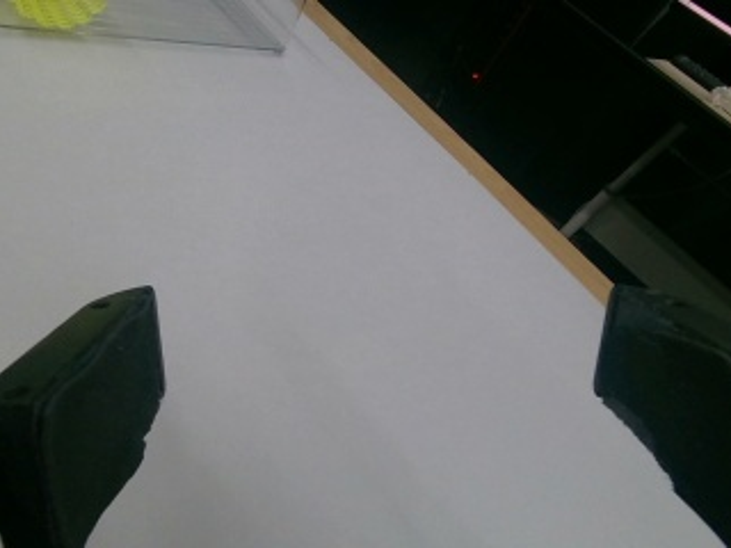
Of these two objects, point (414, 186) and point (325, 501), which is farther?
point (414, 186)

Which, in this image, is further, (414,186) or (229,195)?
(414,186)

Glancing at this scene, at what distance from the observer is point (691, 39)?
142.9cm

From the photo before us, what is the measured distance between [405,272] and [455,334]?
47 mm

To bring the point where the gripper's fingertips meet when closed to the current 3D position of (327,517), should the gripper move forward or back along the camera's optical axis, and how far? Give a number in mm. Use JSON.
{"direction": "forward", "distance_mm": 70}

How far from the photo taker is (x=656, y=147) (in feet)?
4.772

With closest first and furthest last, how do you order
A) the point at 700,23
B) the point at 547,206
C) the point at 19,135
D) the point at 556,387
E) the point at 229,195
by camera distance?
the point at 19,135 → the point at 229,195 → the point at 556,387 → the point at 700,23 → the point at 547,206

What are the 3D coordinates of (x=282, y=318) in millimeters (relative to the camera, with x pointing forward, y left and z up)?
(232, 39, -21)

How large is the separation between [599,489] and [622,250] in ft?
5.103

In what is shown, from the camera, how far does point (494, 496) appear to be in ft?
0.750

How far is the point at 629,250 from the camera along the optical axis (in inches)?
64.33

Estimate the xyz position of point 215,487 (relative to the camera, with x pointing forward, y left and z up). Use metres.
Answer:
(0.169, 0.052, -0.074)

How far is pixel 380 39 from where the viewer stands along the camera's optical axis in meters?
1.500

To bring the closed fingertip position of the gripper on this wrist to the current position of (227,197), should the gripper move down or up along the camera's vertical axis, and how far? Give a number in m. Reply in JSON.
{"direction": "up", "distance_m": 0.048}

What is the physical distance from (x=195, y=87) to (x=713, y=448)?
0.330m

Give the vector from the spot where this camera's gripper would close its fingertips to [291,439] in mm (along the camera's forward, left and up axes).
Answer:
(82, 31, -59)

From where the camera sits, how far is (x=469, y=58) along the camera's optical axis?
1937 millimetres

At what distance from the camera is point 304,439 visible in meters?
0.198

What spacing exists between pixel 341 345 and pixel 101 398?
17.4cm

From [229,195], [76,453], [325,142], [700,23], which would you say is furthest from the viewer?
[700,23]

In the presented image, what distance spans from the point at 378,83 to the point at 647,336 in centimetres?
47.2

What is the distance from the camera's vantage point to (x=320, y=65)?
440 millimetres

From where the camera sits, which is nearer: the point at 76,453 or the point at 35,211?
the point at 76,453

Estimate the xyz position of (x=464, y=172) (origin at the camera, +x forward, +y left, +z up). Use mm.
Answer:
(438, -86, 88)

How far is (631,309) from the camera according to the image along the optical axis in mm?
88

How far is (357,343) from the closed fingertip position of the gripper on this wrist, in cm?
13.6

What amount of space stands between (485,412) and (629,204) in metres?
1.556
